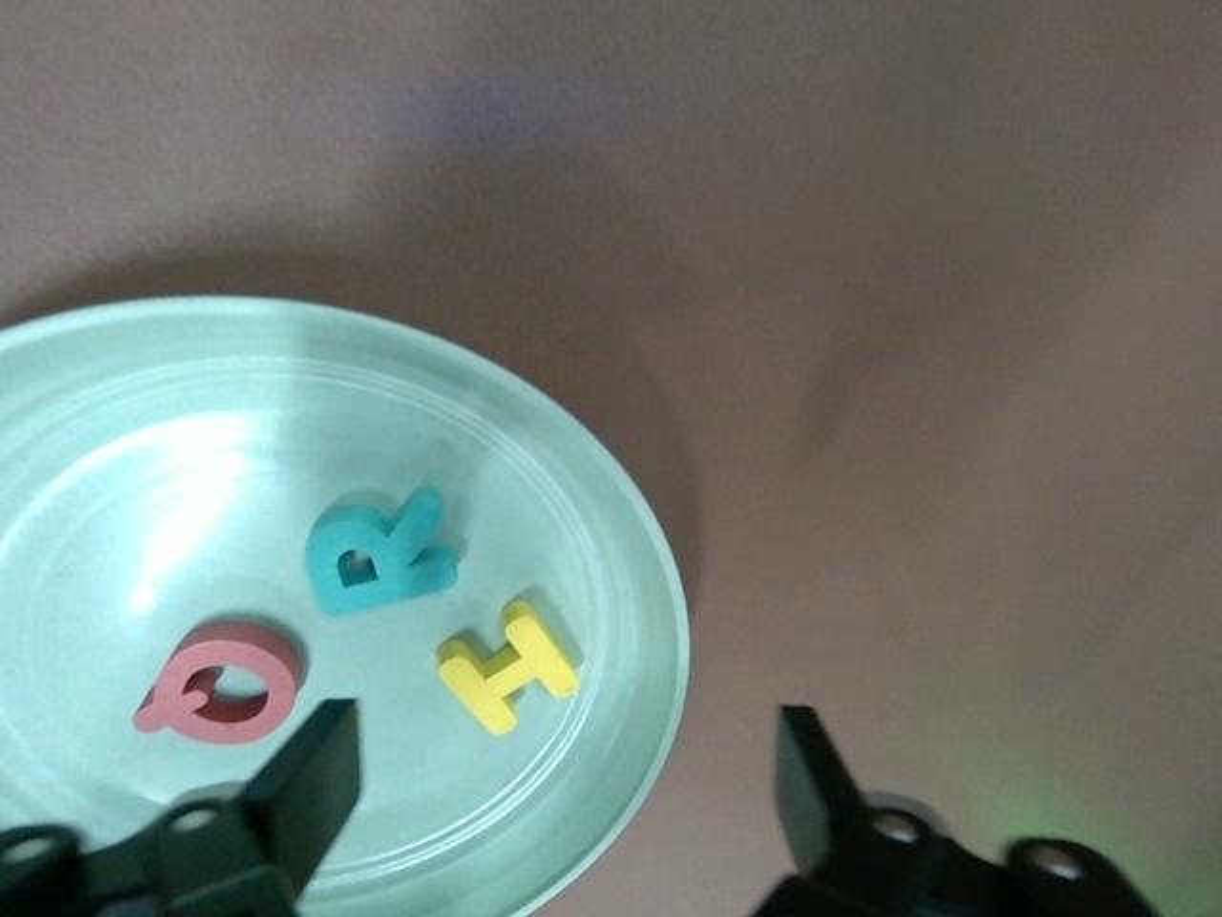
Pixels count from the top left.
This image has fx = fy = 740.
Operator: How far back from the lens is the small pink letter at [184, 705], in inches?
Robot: 7.1in
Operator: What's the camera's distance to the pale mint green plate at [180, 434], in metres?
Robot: 0.162m
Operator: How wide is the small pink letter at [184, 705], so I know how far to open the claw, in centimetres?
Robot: 3.2cm
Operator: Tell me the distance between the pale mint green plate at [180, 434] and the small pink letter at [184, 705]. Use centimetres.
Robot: 6.9cm
